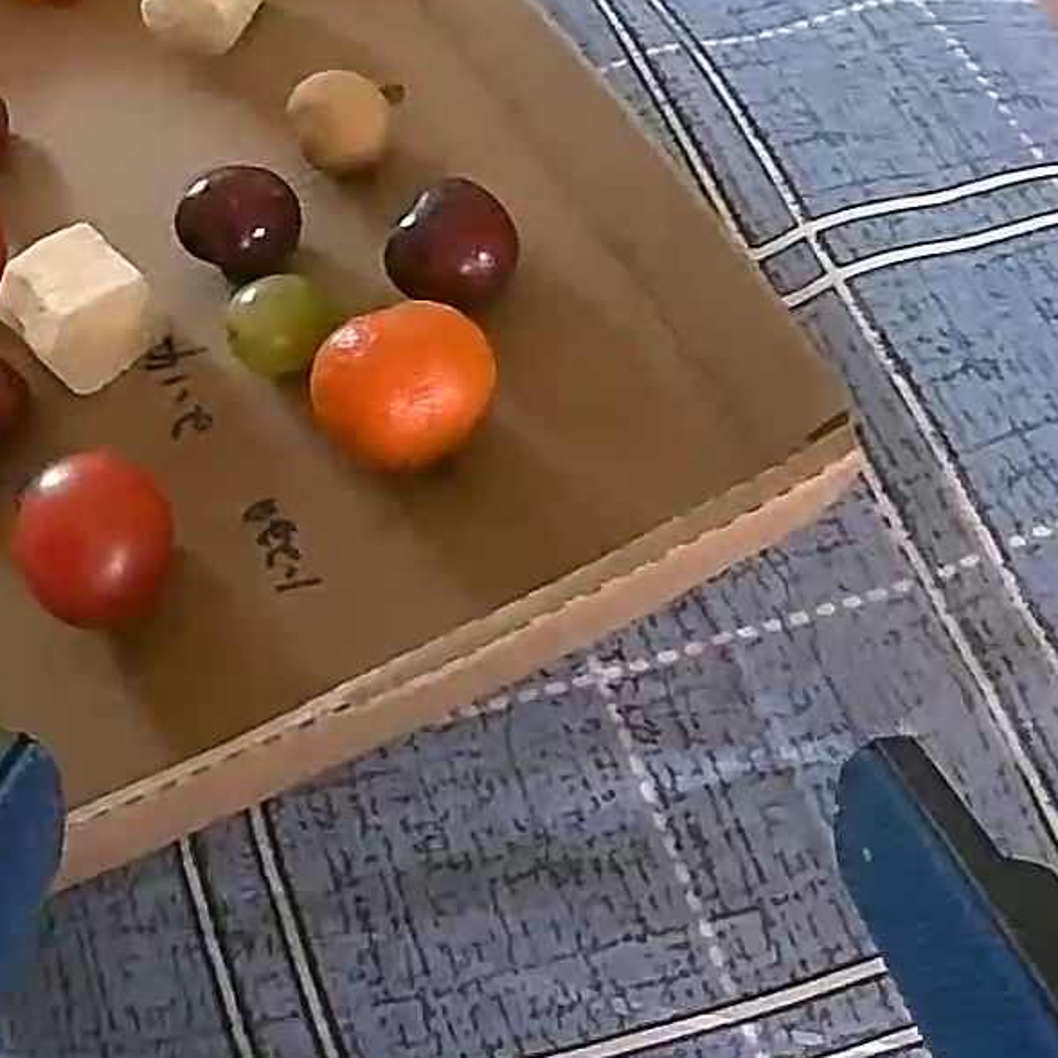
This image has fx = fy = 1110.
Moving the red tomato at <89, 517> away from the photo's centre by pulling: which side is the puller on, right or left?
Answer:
left
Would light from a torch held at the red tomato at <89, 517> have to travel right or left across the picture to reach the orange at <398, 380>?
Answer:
right
